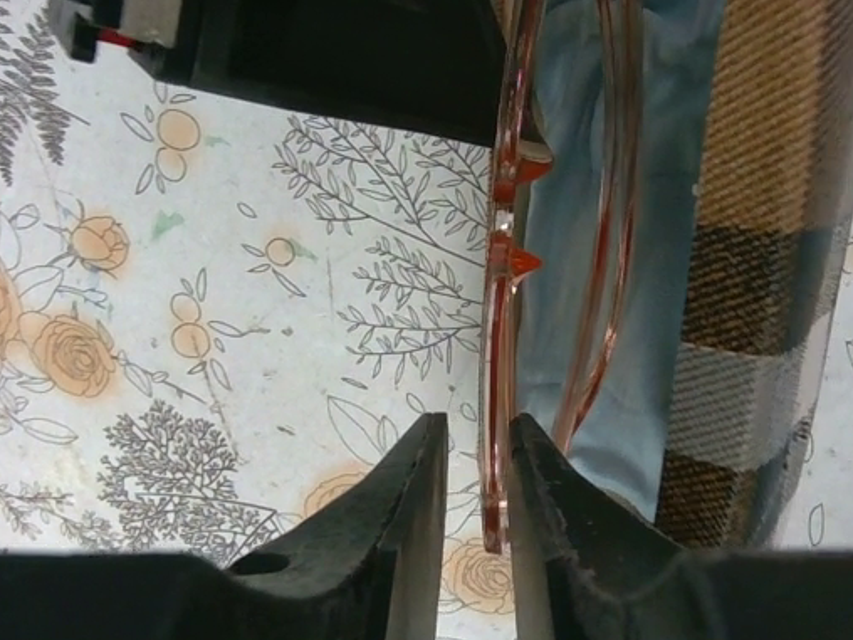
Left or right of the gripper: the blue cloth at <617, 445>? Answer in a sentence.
With respect to the fingers, the blue cloth at <617, 445> is located on the right.

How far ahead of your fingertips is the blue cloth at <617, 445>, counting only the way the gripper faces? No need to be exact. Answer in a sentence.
The forward offset of the blue cloth at <617, 445> from the gripper's fingertips along the gripper's pointing direction is 2 cm.

